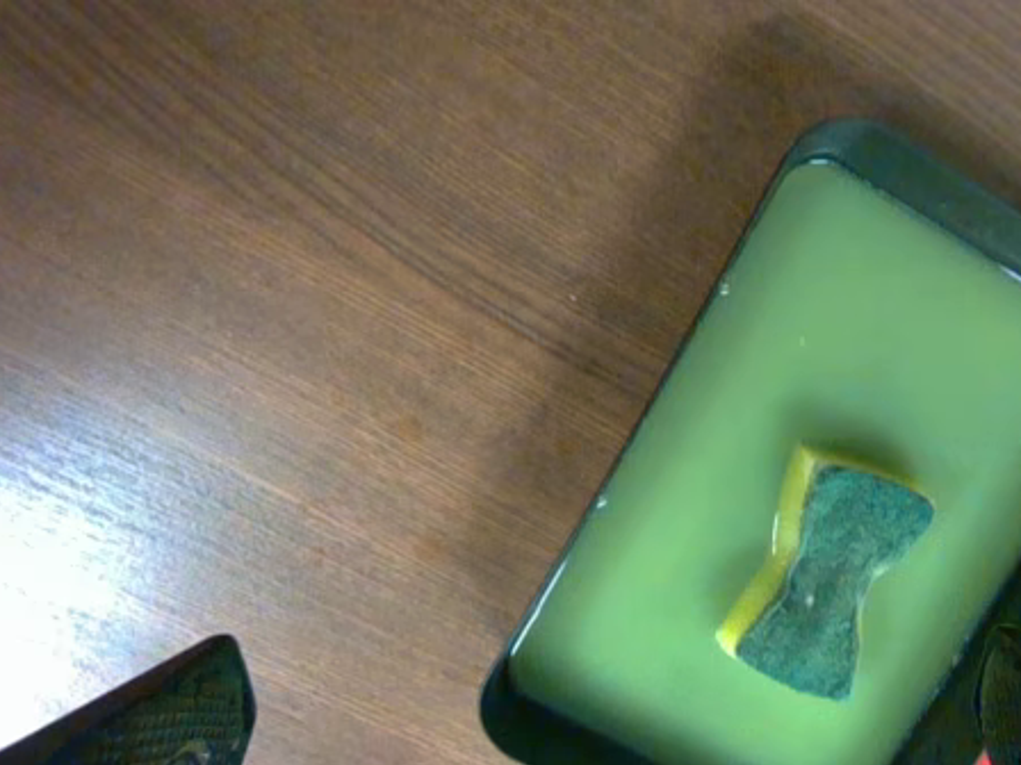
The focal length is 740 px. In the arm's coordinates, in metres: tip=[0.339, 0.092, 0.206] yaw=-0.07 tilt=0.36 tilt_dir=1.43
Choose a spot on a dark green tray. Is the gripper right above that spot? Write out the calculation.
Dark green tray: pixel (915, 342)
Spot straight below the gripper: (602, 440)
Error right in the picture ≈ 0.129 m
Error up in the picture ≈ 0.043 m
Picture right, in the arm's axes = (cos(yaw), sin(yaw)) = (cos(-0.07), sin(-0.07)) = (0.998, -0.070)
Picture up, in the arm's axes = (-sin(yaw), cos(yaw)) = (0.070, 0.998)
Move = error right * picture right + error up * picture up = 0.129 * (0.998, -0.070) + 0.043 * (0.070, 0.998) = (0.132, 0.034) m
Target = tip + move = (0.339, 0.092) + (0.132, 0.034) = (0.471, 0.126) m
Length of the move = sqrt(0.132^2 + 0.034^2) = 0.136 m
Lined up (within 0.02 m)? 0.136 >= 0.02, so no
